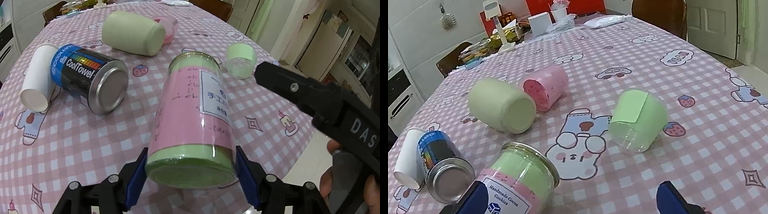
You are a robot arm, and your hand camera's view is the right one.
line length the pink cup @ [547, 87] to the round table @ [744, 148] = 29.0cm
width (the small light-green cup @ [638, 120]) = 5.6cm
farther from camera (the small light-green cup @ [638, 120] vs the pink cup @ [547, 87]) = The pink cup
